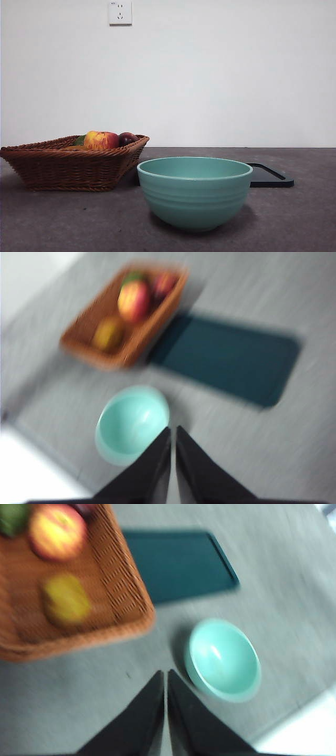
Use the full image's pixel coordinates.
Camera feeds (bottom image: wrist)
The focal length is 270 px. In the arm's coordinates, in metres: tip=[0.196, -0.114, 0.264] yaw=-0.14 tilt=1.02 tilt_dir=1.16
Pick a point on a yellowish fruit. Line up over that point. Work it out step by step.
Yellowish fruit: at (66, 598)
Where the gripper would land: (82, 753)
Error right in the image ≈ -0.055 m
Error up in the image ≈ 0.156 m
Image right, in the arm's axes = (cos(yaw), sin(yaw)) = (cos(-0.14), sin(-0.14)) = (0.990, -0.140)
Image up, in the arm's axes = (-sin(yaw), cos(yaw)) = (0.140, 0.990)
Move = error right · image right + error up · image up = -0.055 · (0.990, -0.140) + 0.156 · (0.140, 0.990) = (-0.033, 0.162) m
Goal = tip + move = (0.196, -0.114) + (-0.033, 0.162) = (0.163, 0.048) m
Distance to move = √((-0.033)² + 0.162²) = 0.165 m
Already lined up (within 0.02 m)? 0.165 ≥ 0.02, so no
